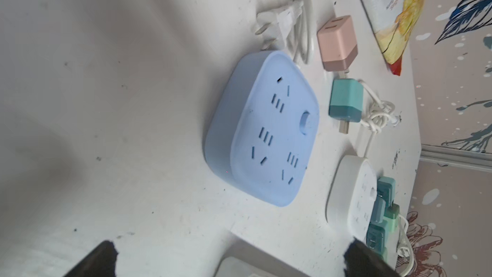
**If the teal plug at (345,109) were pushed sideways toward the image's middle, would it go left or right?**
left

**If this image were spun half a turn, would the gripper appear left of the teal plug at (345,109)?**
no

